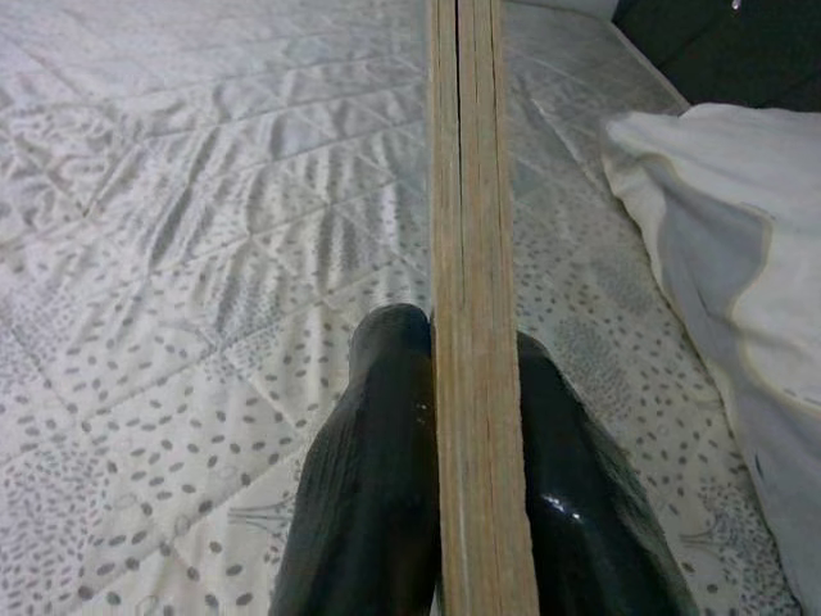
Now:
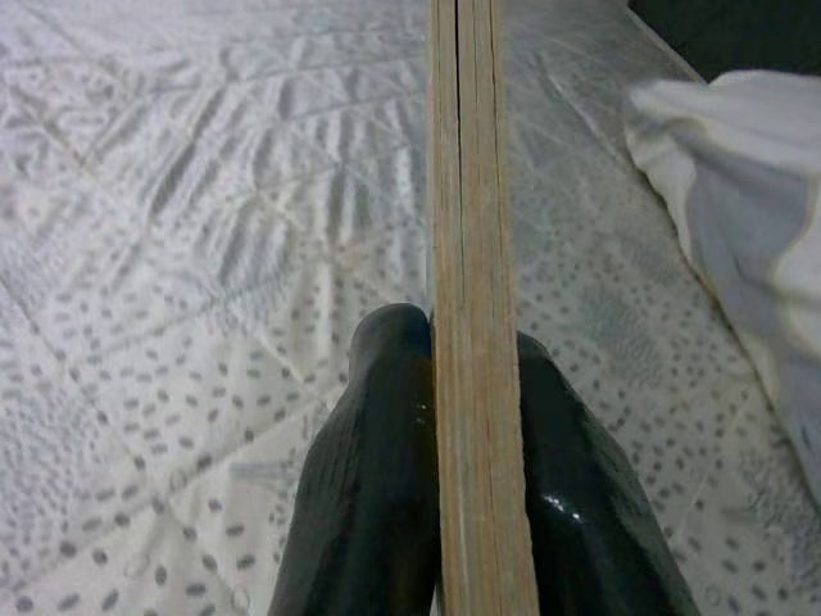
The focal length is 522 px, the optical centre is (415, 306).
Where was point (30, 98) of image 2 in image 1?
[34, 147]
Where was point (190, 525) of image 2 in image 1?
[194, 566]
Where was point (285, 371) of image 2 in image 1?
[278, 416]
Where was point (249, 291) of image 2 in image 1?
[244, 339]
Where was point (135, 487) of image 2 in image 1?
[143, 532]
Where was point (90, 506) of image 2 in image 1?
[103, 551]
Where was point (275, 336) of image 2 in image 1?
[268, 382]
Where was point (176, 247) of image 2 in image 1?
[175, 296]
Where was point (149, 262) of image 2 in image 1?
[151, 312]
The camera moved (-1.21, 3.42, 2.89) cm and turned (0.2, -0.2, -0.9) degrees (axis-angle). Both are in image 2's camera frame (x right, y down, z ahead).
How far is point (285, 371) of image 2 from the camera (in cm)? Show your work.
In image 1: (278, 416)
Lens distortion: small
Without the rotation = (278, 416) rotated by (-0.2, 0.2, 0.9) degrees = (278, 416)
Shift in y = 416 - 371 = 45 px
Pixels from centre = 416 - 306 = 110 px
Depth = (focal length * move down - pixels from centre * move ahead) / shift = (522 * 3.42 - 110 * 2.89) / 45 = (1785.24 - 317.9) / 45 = 1467.34 / 45 = 32.6 cm
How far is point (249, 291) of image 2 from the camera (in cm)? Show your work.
In image 1: (244, 339)
Lens distortion: small
Without the rotation = (244, 339) rotated by (-0.2, 0.2, 0.9) degrees = (245, 338)
Shift in y = 338 - 291 = 47 px
Pixels from centre = 338 - 306 = 32 px
Depth = (focal length * move down - pixels from centre * move ahead) / shift = (522 * 3.42 - 32 * 2.89) / 47 = (1785.24 - 92.48) / 47 = 1692.76 / 47 = 36.0 cm
